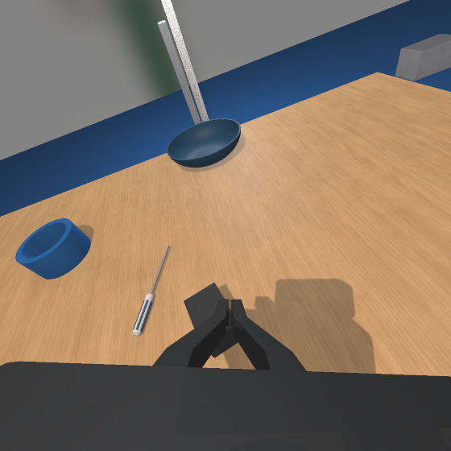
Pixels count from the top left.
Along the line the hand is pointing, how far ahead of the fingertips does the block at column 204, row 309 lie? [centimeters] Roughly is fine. Approximately 8 cm.
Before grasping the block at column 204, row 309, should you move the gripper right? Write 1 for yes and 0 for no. 0
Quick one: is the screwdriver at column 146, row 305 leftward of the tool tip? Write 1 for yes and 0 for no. 1
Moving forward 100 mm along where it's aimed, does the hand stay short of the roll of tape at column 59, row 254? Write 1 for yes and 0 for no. 1
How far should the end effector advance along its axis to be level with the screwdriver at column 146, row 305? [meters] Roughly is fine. Approximately 0.14 m.
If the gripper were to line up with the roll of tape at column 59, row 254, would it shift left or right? Left.
